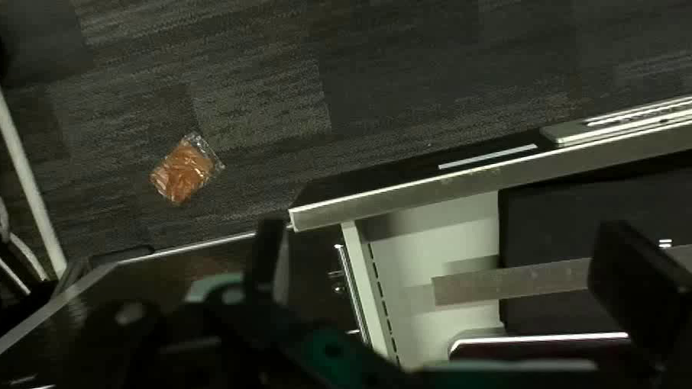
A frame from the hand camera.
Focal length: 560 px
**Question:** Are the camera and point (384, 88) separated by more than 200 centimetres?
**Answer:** no

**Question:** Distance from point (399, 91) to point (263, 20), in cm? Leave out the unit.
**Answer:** 34

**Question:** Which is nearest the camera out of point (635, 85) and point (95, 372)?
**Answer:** point (95, 372)

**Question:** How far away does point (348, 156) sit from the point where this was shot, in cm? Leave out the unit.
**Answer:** 128

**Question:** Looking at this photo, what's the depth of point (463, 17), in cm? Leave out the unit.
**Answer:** 120

